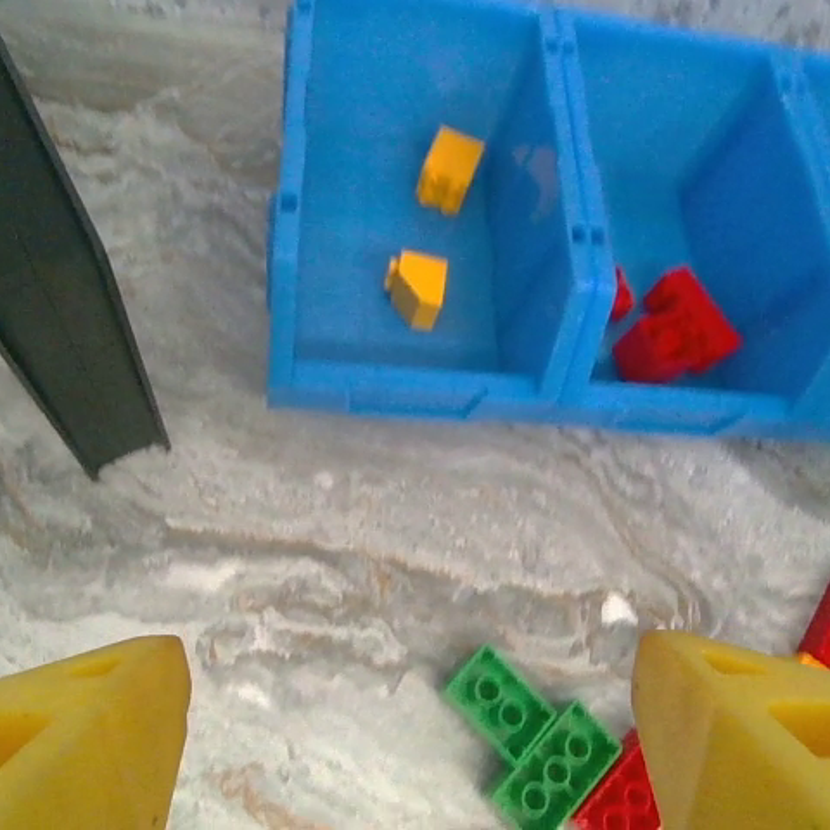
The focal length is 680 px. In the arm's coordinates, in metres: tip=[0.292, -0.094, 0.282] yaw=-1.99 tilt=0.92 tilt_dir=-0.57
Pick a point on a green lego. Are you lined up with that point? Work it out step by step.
Green lego: pixel (488, 692)
Spot straight below the gripper: (303, 724)
Gap right in the image ≈ 0.089 m
Gap up in the image ≈ 0.016 m
Image right, in the arm's axes = (cos(yaw), sin(yaw)) = (cos(-1.99), sin(-1.99)) = (-0.407, -0.913)
Image up, in the arm's axes = (-sin(yaw), cos(yaw)) = (0.913, -0.407)
Move = gap right * image right + gap up * image up = 0.089 * (-0.407, -0.913) + 0.016 * (0.913, -0.407) = (-0.022, -0.088) m
New position = tip + move = (0.292, -0.094) + (-0.022, -0.088) = (0.270, -0.182) m
Distance to move = sqrt((-0.022)^2 + (-0.088)^2) = 0.091 m
Lined up (within 0.02 m)? 0.091 >= 0.02, so no
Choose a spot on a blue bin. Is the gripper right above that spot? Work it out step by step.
Blue bin: pixel (388, 70)
Spot straight below the gripper: (303, 724)
Gap right in the image ≈ 0.024 m
Gap up in the image ≈ 0.378 m
Image right, in the arm's axes = (cos(yaw), sin(yaw)) = (cos(-1.99), sin(-1.99)) = (-0.407, -0.913)
Image up, in the arm's axes = (-sin(yaw), cos(yaw)) = (0.913, -0.407)
Move = gap right * image right + gap up * image up = 0.024 * (-0.407, -0.913) + 0.378 * (0.913, -0.407) = (0.335, -0.176) m
New position = tip + move = (0.292, -0.094) + (0.335, -0.176) = (0.627, -0.270) m
Distance to move = sqrt(0.335^2 + (-0.176)^2) = 0.378 m
Lined up (within 0.02 m)? 0.378 >= 0.02, so no
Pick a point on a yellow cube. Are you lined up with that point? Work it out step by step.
Yellow cube: pixel (453, 156)
Spot straight below the gripper: (303, 724)
Gap right in the image ≈ 0.073 m
Gap up in the image ≈ 0.339 m
Image right, in the arm's axes = (cos(yaw), sin(yaw)) = (cos(-1.99), sin(-1.99)) = (-0.407, -0.913)
Image up, in the arm's axes = (-sin(yaw), cos(yaw)) = (0.913, -0.407)
Move = gap right * image right + gap up * image up = 0.073 * (-0.407, -0.913) + 0.339 * (0.913, -0.407) = (0.280, -0.205) m
New position = tip + move = (0.292, -0.094) + (0.280, -0.205) = (0.572, -0.299) m
Distance to move = sqrt(0.280^2 + (-0.205)^2) = 0.347 m
Lined up (within 0.02 m)? 0.347 >= 0.02, so no
